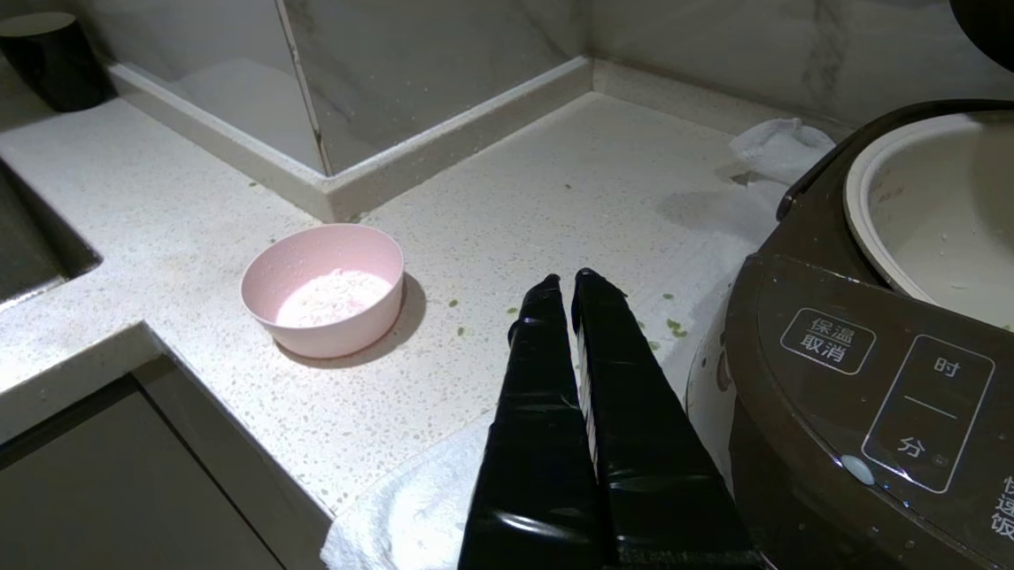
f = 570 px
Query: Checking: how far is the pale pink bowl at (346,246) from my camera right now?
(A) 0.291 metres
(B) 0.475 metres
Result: B
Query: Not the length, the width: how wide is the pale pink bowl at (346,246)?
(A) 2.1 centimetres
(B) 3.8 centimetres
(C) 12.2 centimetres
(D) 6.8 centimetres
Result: C
